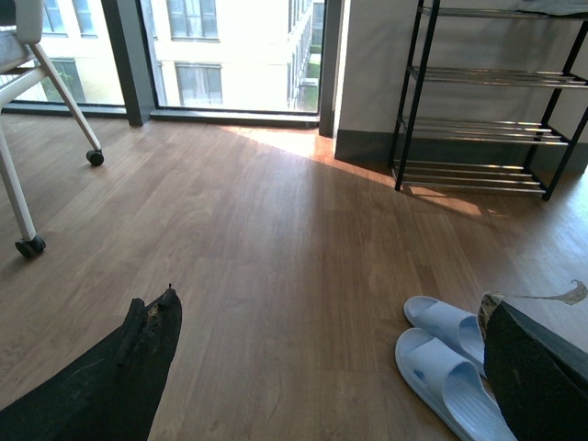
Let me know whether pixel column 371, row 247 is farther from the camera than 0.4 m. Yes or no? yes
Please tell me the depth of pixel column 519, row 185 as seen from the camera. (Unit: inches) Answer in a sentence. Pixel column 519, row 185 appears at a camera distance of 49 in.
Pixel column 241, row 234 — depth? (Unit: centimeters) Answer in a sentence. Pixel column 241, row 234 lies at roughly 98 cm from the camera.
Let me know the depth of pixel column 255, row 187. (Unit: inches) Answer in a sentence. Pixel column 255, row 187 has a depth from the camera of 47 in.
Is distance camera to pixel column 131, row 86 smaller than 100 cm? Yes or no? no
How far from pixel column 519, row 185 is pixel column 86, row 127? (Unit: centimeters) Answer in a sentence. The distance from pixel column 86, row 127 to pixel column 519, row 185 is 149 cm.
